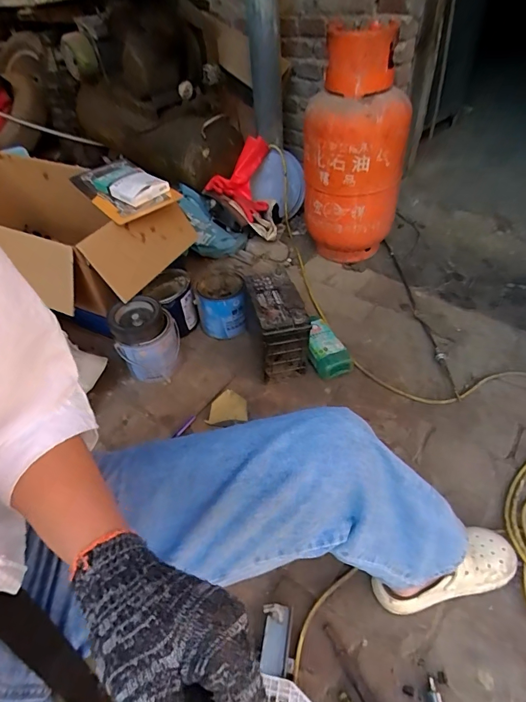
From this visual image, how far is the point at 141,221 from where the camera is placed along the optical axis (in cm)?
111.1

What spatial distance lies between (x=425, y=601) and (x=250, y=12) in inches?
78.41

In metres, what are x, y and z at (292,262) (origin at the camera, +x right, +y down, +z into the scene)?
(0.114, -0.341, 1.547)

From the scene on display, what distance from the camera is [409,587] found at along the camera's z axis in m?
0.669

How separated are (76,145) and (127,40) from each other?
2.353 feet

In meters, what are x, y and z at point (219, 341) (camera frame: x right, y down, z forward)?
(-0.135, -0.031, 1.235)

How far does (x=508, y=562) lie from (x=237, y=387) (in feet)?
2.318

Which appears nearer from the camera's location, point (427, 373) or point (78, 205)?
point (427, 373)

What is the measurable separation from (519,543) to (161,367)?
89.9cm

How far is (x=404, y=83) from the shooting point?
146.9 centimetres

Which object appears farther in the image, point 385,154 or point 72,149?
point 72,149

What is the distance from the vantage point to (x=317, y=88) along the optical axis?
1690 mm

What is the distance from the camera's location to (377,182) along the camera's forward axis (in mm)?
1224

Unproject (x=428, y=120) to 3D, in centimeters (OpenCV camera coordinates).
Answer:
(70.1, -97.6, 169.8)

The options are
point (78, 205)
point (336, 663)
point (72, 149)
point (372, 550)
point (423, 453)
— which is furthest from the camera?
point (72, 149)

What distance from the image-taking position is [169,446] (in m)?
0.460

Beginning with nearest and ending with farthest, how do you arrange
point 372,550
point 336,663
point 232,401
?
point 372,550, point 336,663, point 232,401

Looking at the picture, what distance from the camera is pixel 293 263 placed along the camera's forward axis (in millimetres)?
1546

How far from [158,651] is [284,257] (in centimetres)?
145.6

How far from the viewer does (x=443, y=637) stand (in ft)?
2.278

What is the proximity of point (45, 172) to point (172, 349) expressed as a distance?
870 millimetres

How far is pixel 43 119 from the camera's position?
7.577ft
